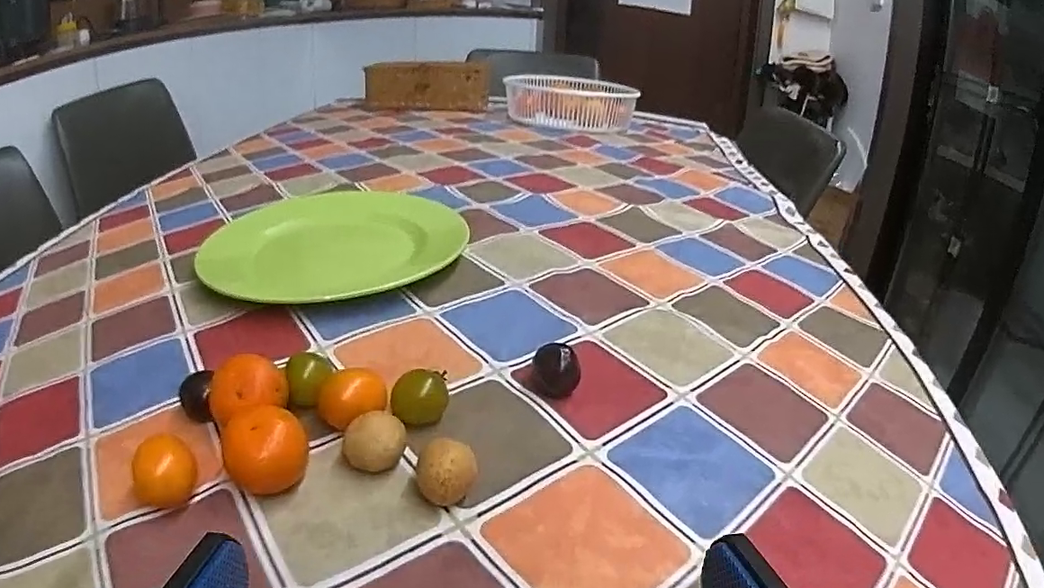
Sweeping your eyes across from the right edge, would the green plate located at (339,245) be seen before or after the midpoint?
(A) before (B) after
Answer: (B) after
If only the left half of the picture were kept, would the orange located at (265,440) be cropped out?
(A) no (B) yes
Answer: (A) no
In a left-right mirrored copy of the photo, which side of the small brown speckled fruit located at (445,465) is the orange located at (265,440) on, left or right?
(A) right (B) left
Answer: (A) right
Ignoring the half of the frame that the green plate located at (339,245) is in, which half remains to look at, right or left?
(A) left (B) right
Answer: (B) right
